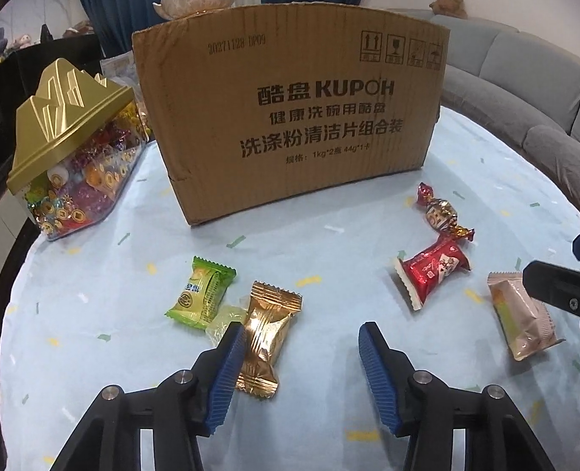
Measured point to point, the red packet near <431, 269> and the light blue tablecloth near <314, 227> are 8.7 cm apart.
Out of the cardboard box near <288, 112> and the gold snack packet near <263, 342>, the one further from the camera is the cardboard box.
Of the pair the light blue tablecloth near <314, 227> and the red packet near <431, 269>, the one farther out is the light blue tablecloth.
The twist-wrapped candy near <441, 214> is at a depth of 17.2 cm.
Comparing the green packet near <201, 293> and the surface at <139, 263>, the smaller distance from the camera belongs to the green packet near <201, 293>.
As far as I can tell, the surface at <240, 304> is 14.7 cm from the camera.
The distance from the camera to the surface at <273, 221> comes out to 19.5 cm.
In this image, the depth of the surface at <137, 71> is roughly 10.8 cm.
